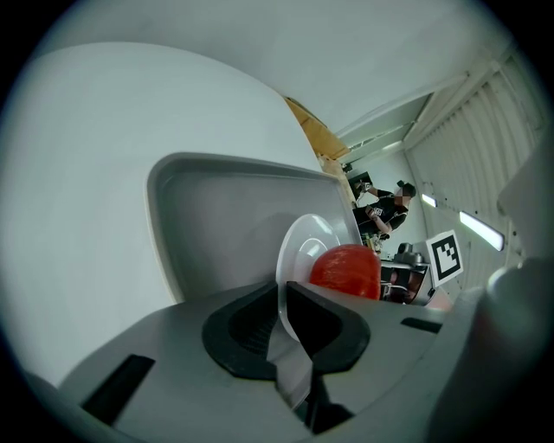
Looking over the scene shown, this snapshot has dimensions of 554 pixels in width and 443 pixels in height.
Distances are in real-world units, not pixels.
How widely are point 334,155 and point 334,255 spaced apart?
1953 mm

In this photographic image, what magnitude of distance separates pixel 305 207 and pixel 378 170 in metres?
4.984

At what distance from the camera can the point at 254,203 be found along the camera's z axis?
12.1cm

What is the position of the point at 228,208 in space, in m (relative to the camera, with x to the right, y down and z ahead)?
(-0.040, -0.009, 0.100)

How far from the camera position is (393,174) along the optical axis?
329.5 cm

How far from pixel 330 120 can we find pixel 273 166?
1126 mm

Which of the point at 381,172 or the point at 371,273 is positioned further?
the point at 381,172

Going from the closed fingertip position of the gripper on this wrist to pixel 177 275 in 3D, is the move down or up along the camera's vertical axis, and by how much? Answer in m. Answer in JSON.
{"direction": "up", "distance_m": 0.023}

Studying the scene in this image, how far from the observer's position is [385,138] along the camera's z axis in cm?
225.4

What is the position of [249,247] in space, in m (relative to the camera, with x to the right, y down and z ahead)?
(-0.023, 0.023, 0.105)

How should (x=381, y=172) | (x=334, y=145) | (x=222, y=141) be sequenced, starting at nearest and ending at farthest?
1. (x=222, y=141)
2. (x=334, y=145)
3. (x=381, y=172)

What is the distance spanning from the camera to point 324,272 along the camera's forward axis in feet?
0.420

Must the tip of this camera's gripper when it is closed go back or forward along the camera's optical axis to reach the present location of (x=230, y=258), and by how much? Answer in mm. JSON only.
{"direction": "back", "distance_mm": 19}

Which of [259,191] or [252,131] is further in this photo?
[252,131]

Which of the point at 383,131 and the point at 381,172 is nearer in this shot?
the point at 383,131

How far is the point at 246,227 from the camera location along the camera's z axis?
0.108 meters

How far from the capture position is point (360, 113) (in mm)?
860

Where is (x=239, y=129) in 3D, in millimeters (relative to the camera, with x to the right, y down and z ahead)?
(-56, -131, 163)

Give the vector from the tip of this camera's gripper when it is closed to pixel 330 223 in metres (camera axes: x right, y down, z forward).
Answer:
(0.090, -0.046, 0.126)

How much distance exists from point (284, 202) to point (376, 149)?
14.921ft

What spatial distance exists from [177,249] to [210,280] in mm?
29

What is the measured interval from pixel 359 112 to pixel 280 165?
131.5 cm

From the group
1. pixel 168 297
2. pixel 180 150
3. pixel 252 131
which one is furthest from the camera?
pixel 252 131

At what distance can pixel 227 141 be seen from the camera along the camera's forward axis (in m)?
0.142

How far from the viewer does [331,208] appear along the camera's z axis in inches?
10.06

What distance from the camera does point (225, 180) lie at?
0.338ft

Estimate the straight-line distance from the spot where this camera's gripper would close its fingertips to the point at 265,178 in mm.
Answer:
105
